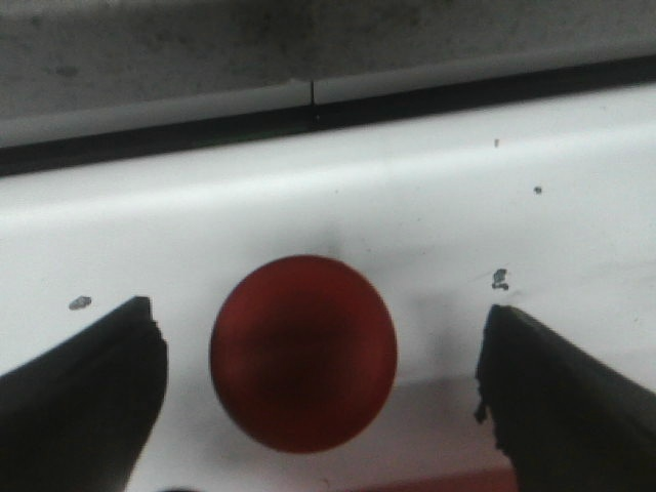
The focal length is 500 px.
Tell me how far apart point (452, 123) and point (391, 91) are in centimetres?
2.7

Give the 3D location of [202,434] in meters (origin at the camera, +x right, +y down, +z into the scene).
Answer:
(-0.041, 0.068, 0.164)

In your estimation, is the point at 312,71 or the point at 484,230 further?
the point at 484,230

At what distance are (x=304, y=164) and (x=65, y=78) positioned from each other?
0.285 ft

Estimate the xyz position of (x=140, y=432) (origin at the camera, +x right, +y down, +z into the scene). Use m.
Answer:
(-0.034, 0.038, 0.092)

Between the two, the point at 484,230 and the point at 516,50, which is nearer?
the point at 516,50

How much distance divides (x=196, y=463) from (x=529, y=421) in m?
0.11

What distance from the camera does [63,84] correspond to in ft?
0.39

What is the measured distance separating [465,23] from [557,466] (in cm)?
9.6

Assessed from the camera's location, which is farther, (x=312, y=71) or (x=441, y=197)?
(x=441, y=197)

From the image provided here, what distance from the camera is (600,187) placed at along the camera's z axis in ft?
0.61

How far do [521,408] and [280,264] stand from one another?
0.183 feet

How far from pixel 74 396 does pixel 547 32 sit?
133 millimetres

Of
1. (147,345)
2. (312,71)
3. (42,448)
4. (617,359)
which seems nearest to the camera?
(42,448)

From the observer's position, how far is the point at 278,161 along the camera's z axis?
18.6 cm

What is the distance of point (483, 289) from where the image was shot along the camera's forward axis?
0.582 feet

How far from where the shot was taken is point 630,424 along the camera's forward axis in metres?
0.07

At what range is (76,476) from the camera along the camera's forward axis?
0.08 meters

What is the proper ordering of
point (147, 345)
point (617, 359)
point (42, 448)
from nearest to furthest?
1. point (42, 448)
2. point (147, 345)
3. point (617, 359)

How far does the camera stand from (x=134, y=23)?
0.332 feet

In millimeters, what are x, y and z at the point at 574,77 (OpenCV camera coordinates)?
(92, -55, 190)

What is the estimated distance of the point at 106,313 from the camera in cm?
17.5

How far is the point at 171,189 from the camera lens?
0.602 feet
